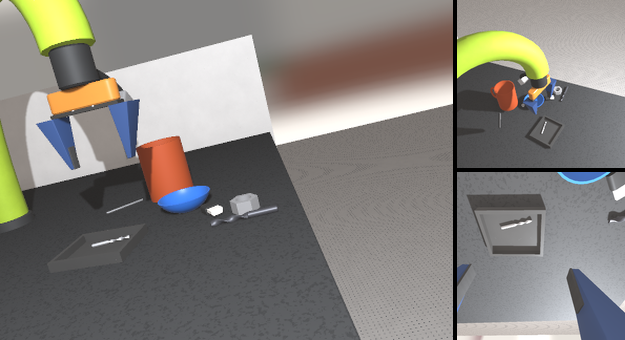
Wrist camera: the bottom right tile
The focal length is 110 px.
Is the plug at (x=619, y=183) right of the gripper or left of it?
Right, that's it.
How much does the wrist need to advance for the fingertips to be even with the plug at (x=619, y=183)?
The plug at (x=619, y=183): 11.0 centimeters.
